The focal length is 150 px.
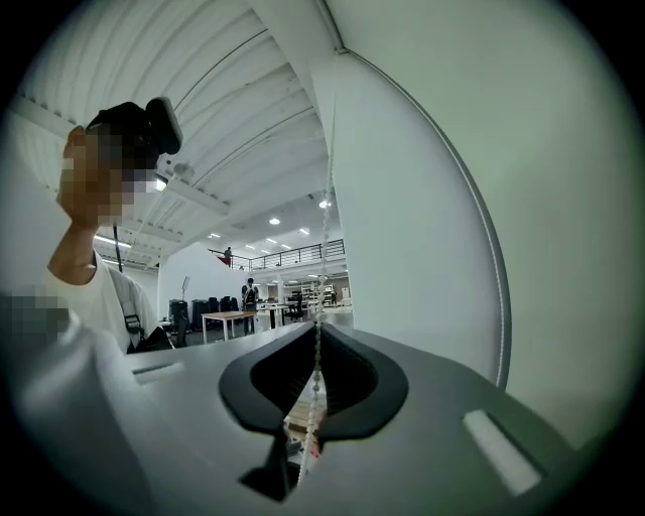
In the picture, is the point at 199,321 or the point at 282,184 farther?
the point at 199,321

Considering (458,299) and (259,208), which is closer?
(458,299)

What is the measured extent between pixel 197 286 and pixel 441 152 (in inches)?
207.10

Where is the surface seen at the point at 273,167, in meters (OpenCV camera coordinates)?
(-0.563, -0.970, 1.559)

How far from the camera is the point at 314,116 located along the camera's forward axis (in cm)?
103.8

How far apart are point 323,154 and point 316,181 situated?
30.6 centimetres

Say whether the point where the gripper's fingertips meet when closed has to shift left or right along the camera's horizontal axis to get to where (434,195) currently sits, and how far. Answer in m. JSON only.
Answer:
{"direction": "right", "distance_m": 0.174}

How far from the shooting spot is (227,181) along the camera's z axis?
1.628 meters

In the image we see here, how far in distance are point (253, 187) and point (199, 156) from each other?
0.779m

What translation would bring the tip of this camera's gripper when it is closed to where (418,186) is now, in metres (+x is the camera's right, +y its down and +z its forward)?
(0.155, -0.155, 0.095)

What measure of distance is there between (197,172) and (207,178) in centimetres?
15.0

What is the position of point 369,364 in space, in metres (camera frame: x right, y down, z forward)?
(0.022, 0.053, 0.060)

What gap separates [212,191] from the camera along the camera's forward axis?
1.734 metres

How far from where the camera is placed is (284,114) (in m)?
0.983

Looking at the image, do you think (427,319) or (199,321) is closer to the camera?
(427,319)

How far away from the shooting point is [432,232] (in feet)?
0.610

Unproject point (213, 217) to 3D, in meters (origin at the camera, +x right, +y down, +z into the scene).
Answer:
(-1.785, -0.577, 2.125)

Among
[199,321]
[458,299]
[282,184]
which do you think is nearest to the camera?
[458,299]

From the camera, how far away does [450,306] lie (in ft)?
0.526

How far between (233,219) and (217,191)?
0.466m

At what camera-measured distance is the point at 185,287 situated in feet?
10.899

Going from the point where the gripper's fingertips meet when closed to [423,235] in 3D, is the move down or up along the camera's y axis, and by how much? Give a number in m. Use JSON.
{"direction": "up", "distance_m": 0.078}

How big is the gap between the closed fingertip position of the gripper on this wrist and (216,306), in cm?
515.3

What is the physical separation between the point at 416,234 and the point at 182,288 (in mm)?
5098

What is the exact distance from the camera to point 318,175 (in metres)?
1.615

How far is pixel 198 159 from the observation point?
1189 mm

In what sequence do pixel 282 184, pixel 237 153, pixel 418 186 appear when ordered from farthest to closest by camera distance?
pixel 282 184 > pixel 237 153 > pixel 418 186
